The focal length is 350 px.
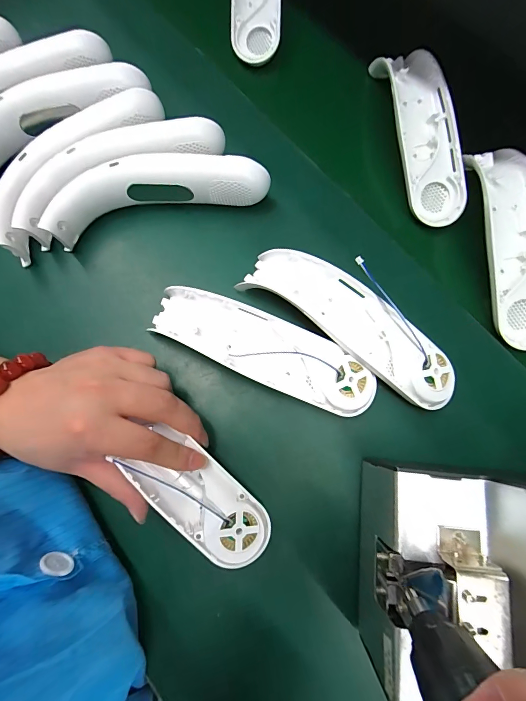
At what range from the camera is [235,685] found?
0.846 ft

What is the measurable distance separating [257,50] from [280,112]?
0.076 meters

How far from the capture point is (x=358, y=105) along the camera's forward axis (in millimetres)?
385

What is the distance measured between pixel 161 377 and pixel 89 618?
15.0 centimetres

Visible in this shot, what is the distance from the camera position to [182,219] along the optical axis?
34.9 centimetres

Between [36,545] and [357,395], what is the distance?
0.801ft

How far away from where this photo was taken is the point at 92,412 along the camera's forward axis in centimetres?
22.0

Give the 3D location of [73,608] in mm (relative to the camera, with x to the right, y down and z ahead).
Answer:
(-114, 155, 212)

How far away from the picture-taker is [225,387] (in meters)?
0.308

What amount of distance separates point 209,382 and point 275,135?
0.911 feet

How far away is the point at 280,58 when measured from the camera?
0.395 m

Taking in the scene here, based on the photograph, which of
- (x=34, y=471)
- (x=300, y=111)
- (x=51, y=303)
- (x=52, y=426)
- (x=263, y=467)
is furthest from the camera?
(x=300, y=111)

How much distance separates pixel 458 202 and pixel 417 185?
0.139 feet

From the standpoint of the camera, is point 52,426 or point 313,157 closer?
point 52,426

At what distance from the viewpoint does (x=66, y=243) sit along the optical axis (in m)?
0.325

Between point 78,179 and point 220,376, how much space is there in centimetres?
21.1

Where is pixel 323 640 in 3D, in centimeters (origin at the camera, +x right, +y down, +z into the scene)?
(4.5, 21.6, 26.3)

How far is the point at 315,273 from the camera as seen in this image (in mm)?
290

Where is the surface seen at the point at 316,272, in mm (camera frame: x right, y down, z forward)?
(44, -64, 290)

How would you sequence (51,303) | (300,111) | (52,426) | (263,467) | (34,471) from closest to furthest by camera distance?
(52,426), (34,471), (263,467), (51,303), (300,111)

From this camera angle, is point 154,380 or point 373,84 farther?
point 373,84

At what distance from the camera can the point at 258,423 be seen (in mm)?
303
